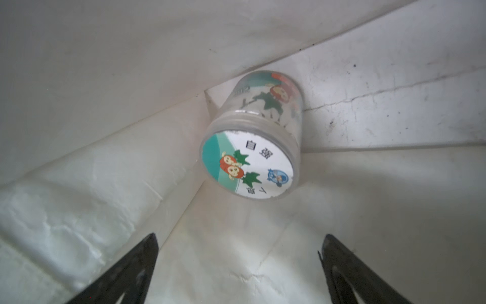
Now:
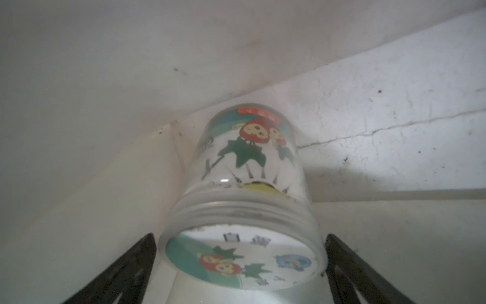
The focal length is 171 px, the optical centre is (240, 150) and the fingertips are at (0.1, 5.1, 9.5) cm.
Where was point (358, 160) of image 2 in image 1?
[340, 123]
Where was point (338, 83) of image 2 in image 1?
[323, 60]
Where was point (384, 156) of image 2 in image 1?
[361, 120]
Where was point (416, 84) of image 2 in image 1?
[381, 59]
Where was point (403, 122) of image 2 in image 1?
[374, 91]
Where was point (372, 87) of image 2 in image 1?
[349, 62]
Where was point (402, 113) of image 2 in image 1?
[372, 83]
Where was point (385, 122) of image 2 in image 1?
[360, 91]
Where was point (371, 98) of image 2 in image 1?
[349, 71]
